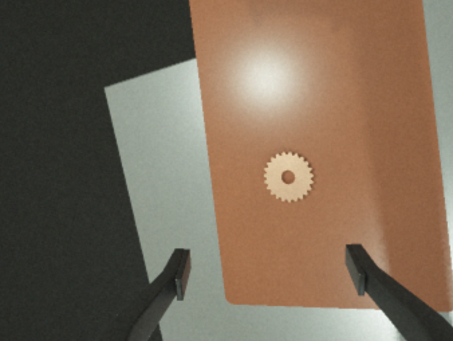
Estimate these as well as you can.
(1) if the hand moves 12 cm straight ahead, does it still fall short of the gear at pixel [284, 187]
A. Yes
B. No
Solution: A. Yes
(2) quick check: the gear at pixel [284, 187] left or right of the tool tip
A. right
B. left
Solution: A. right
